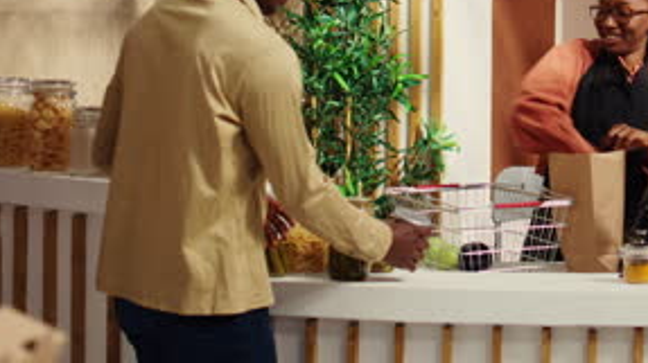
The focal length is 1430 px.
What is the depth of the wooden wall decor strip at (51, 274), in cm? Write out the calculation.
Opposite edges: (50, 210), (50, 323)
Physical size ≈ 28.5 cm
Size in the image = 323 - 210 = 113 px
Distance = focal length * physical size / size in the image = 1430 * 28.5 / 113 = 360.7 cm
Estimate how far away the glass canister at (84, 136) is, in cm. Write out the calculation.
Opposite edges: (86, 106), (83, 174)
Physical size ≈ 17.4 cm
Size in the image = sqrt((86 - 83)^2 + (174 - 106)^2) = 68 px
Distance = focal length * physical size / size in the image = 1430 * 17.4 / 68 = 365.9 cm
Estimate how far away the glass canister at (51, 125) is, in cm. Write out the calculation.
Opposite edges: (55, 80), (46, 171)
Physical size ≈ 23.9 cm
Size in the image = sqrt((55 - 46)^2 + (171 - 80)^2) = 91 px
Distance = focal length * physical size / size in the image = 1430 * 23.9 / 91 = 375.6 cm
